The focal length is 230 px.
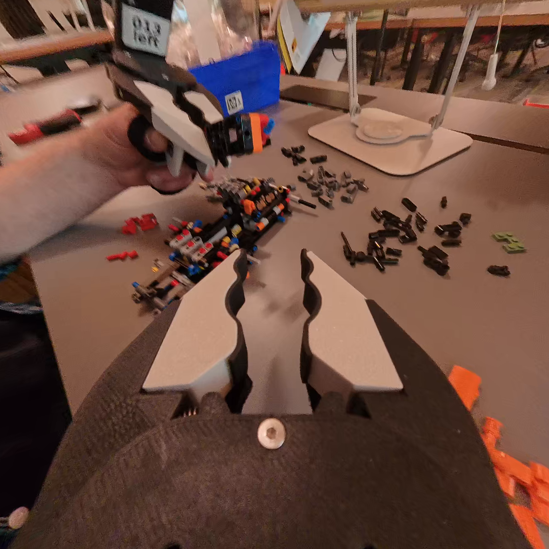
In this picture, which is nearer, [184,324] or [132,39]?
[184,324]

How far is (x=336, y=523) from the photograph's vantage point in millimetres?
38

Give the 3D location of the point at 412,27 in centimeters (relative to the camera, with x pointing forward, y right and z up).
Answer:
(119.6, 71.5, 128.2)

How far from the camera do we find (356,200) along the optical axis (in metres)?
0.292

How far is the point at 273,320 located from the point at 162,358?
0.135m

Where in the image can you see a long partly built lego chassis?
(226, 234)

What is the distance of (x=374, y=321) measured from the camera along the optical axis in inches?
3.29

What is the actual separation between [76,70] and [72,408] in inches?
74.88

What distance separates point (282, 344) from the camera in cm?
18.5

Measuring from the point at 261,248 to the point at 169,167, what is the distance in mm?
120

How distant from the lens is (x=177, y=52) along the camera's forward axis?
0.448 m

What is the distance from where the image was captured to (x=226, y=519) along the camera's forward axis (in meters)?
0.039

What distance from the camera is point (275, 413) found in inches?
6.14

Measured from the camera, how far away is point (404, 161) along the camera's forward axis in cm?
33.1

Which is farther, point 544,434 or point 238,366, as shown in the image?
point 544,434

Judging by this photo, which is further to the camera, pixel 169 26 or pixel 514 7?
pixel 514 7

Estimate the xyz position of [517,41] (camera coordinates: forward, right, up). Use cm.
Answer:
(272.9, 287.8, 276.0)

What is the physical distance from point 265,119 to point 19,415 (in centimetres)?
26.1
